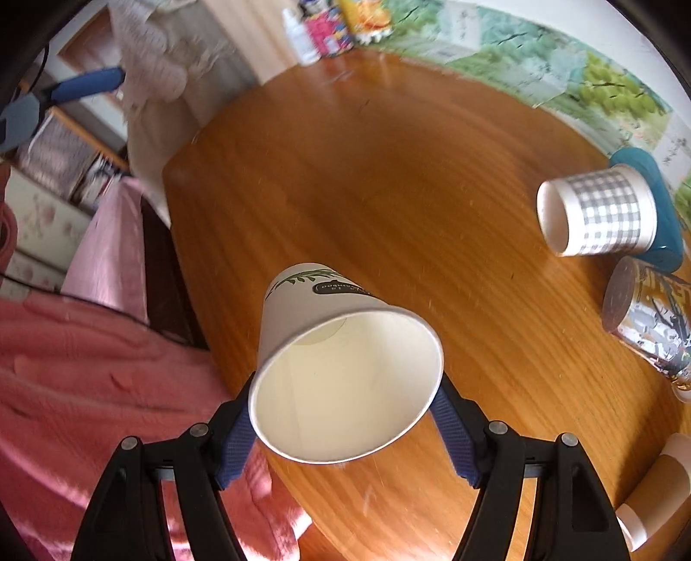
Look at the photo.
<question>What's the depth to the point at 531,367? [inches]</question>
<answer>Approximately 5.7 in.</answer>
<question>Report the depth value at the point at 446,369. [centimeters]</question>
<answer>Approximately 16.2 cm.</answer>
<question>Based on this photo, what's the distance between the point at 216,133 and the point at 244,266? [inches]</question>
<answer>Approximately 12.1 in.</answer>
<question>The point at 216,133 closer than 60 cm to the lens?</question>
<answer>Yes.</answer>
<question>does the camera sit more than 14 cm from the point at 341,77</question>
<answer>Yes.</answer>
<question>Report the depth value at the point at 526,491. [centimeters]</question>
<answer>Approximately 12.0 cm.</answer>
